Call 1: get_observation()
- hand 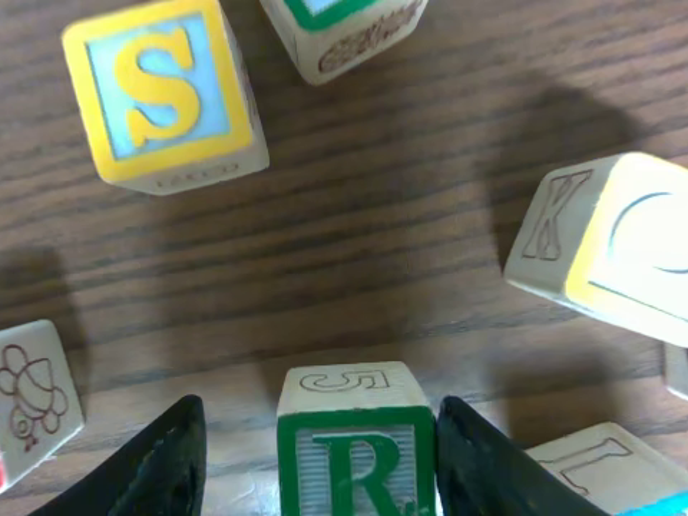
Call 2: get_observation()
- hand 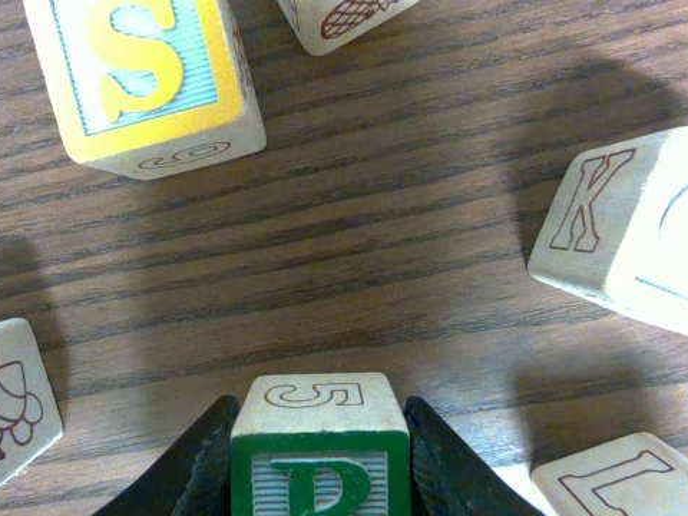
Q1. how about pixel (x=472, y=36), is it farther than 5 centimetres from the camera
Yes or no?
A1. Yes.

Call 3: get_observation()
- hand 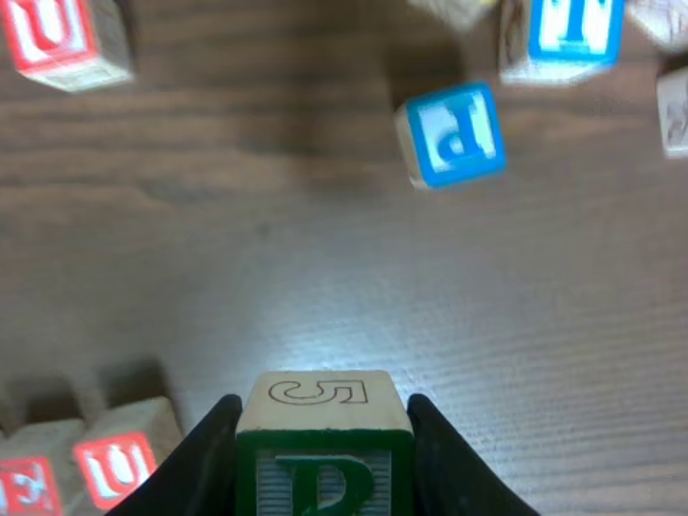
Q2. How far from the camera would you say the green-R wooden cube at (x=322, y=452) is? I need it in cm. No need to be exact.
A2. The range from the camera to the green-R wooden cube at (x=322, y=452) is 7 centimetres.

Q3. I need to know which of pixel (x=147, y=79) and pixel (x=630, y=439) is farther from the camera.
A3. Of pixel (x=147, y=79) and pixel (x=630, y=439), the one sitting further away is pixel (x=630, y=439).

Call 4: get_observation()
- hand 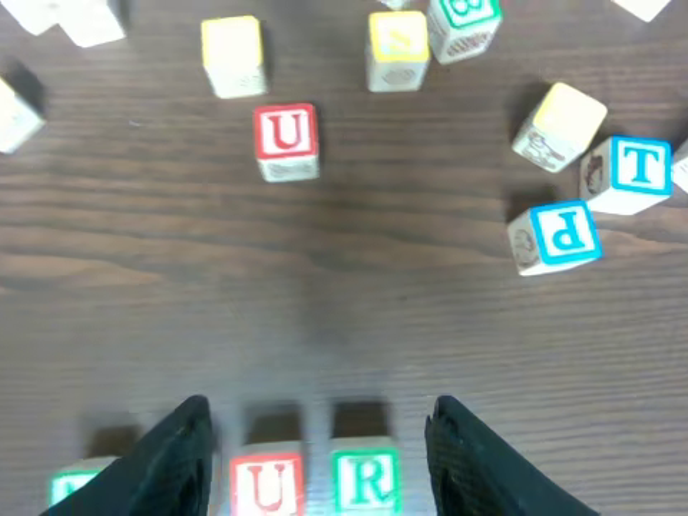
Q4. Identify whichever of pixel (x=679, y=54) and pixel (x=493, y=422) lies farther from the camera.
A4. In this photo, of pixel (x=679, y=54) and pixel (x=493, y=422), the more distant one is pixel (x=679, y=54).

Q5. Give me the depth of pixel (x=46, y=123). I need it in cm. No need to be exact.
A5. From the viewpoint of this photo, pixel (x=46, y=123) is 26 centimetres away.

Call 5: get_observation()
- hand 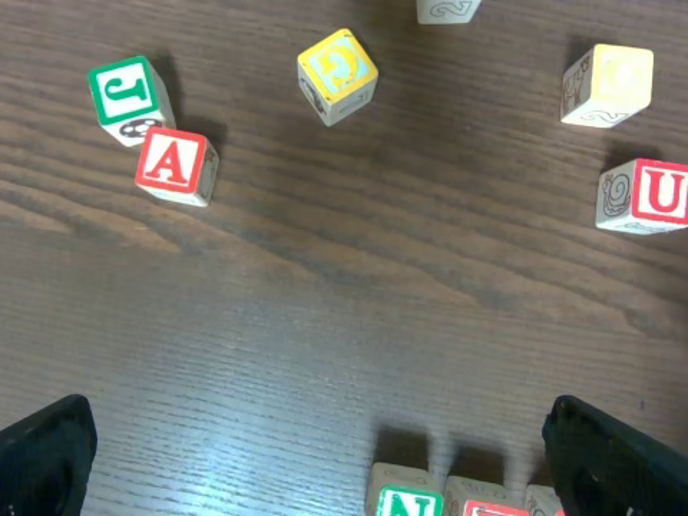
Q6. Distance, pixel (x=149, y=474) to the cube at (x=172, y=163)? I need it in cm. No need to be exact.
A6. Going straight from pixel (x=149, y=474) to the cube at (x=172, y=163) covers 16 centimetres.

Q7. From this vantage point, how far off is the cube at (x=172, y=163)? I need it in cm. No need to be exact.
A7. The estimated depth of the cube at (x=172, y=163) from the camera is 22 centimetres.

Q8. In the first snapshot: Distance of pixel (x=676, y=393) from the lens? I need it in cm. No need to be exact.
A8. Pixel (x=676, y=393) sits 12 centimetres from the camera.

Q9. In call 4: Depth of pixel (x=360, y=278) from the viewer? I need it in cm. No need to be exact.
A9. The camera sees pixel (x=360, y=278) at a depth of 25 centimetres.

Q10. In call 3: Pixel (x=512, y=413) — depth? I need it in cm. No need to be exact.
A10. Pixel (x=512, y=413) has a depth from the camera of 21 centimetres.

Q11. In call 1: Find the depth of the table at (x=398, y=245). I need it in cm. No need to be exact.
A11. The table at (x=398, y=245) has a depth from the camera of 12 centimetres.

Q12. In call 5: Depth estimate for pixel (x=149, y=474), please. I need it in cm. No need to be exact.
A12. Measured from the camera, pixel (x=149, y=474) is 23 centimetres away.

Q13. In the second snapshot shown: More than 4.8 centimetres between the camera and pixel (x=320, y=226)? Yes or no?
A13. Yes.

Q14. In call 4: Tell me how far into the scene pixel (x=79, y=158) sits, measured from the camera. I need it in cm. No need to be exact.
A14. Pixel (x=79, y=158) lies at roughly 26 centimetres from the camera.

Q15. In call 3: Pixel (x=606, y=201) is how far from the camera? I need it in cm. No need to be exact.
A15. Along the camera's viewing axis, pixel (x=606, y=201) is 20 centimetres out.

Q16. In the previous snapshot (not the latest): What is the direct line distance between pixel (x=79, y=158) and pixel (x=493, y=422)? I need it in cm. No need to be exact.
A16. The actual distance between pixel (x=79, y=158) and pixel (x=493, y=422) is close to 27 centimetres.

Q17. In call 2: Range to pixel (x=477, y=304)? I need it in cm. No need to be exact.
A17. Looking through the camera, pixel (x=477, y=304) is about 11 centimetres away.

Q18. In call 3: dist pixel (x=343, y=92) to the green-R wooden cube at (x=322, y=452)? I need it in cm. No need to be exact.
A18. The distance separating pixel (x=343, y=92) and the green-R wooden cube at (x=322, y=452) is roughly 15 centimetres.

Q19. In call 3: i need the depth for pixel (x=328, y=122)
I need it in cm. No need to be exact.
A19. The estimated depth of pixel (x=328, y=122) from the camera is 19 centimetres.

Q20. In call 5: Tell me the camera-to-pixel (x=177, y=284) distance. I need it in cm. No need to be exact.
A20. Pixel (x=177, y=284) appears at a camera distance of 24 centimetres.

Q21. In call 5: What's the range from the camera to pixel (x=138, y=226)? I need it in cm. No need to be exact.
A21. In camera coordinates, pixel (x=138, y=226) has a depth of 24 centimetres.

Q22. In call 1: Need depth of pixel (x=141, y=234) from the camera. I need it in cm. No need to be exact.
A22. Along the camera's viewing axis, pixel (x=141, y=234) is 11 centimetres out.

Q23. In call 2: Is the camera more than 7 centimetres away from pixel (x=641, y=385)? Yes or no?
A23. Yes.

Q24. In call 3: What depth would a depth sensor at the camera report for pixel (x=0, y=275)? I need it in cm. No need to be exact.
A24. Pixel (x=0, y=275) has a depth from the camera of 20 centimetres.

